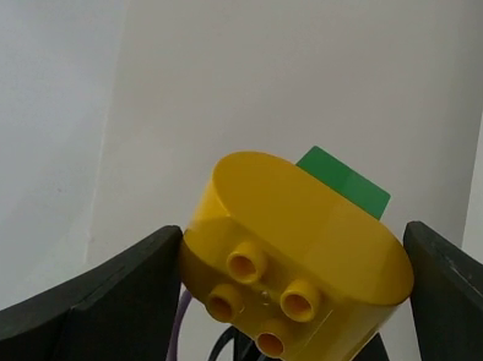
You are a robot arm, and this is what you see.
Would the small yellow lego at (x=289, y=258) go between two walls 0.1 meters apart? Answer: Yes
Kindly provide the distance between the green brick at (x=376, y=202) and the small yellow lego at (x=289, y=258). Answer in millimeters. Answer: 53
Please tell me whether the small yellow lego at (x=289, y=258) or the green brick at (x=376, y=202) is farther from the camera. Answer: green brick
